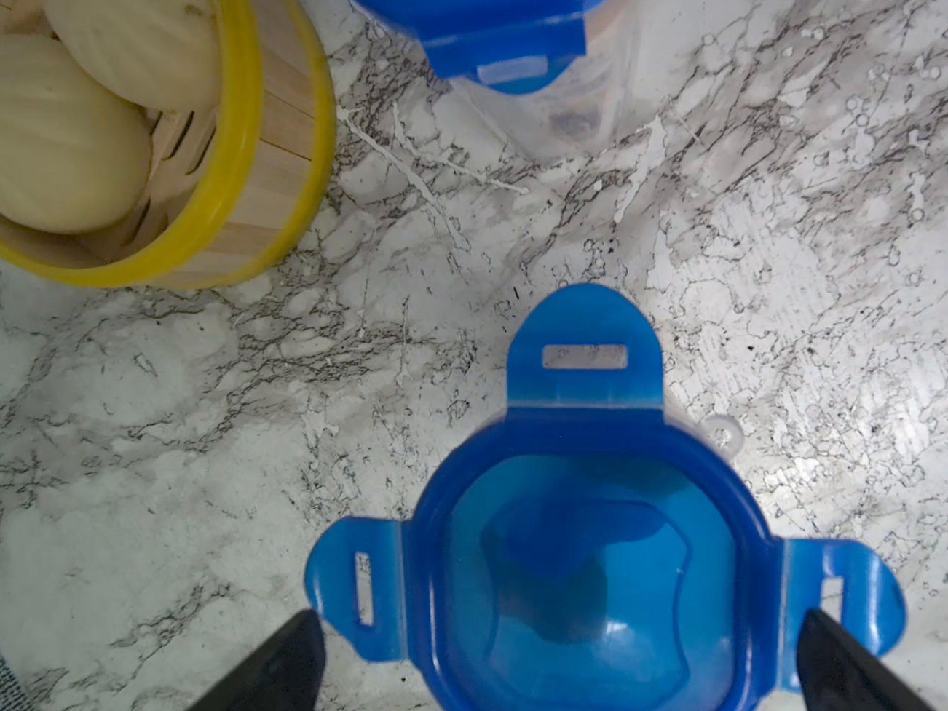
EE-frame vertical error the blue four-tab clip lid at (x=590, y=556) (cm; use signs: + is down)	-1.1
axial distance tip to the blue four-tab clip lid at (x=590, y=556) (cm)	0.8
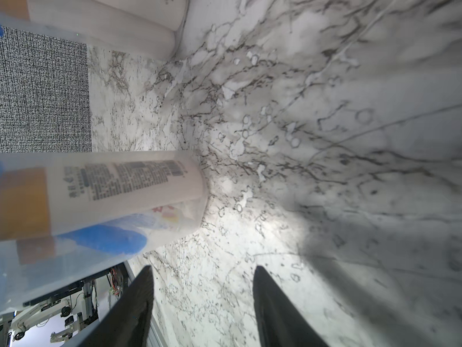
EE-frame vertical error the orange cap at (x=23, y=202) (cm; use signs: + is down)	-3.6
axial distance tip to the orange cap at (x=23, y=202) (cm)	0.9
